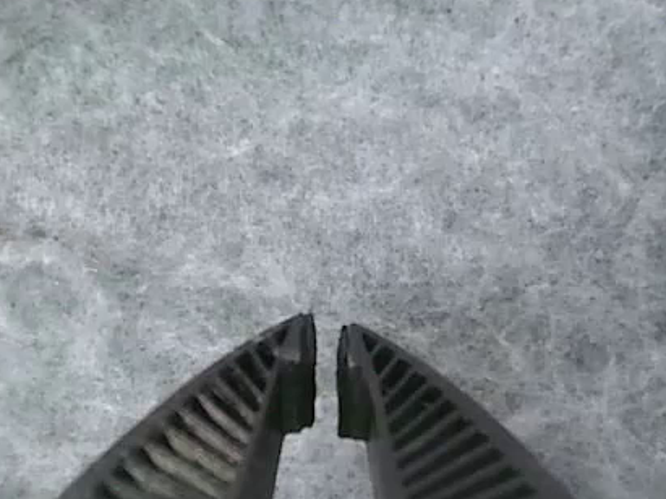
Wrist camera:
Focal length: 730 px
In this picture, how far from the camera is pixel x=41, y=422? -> 5.8in
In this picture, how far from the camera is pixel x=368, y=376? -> 4.4in
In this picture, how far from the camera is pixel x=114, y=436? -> 5.7in
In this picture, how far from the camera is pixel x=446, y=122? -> 6.0in
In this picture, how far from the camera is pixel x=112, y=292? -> 6.0in
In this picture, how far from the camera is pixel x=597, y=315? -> 5.5in
